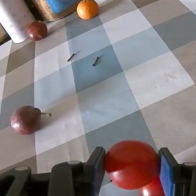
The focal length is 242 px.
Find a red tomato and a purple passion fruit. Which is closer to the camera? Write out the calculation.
Red tomato: pixel (132, 163), depth ~ 12.4 cm
Purple passion fruit: pixel (25, 120), depth ~ 24.9 cm
Compare the depths: 12.4 < 24.9
Closer to the camera: red tomato
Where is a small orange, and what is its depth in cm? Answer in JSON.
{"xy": [87, 8], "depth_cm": 38.0}
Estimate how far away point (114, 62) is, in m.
0.303
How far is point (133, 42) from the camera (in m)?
0.318
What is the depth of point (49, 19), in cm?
43.1
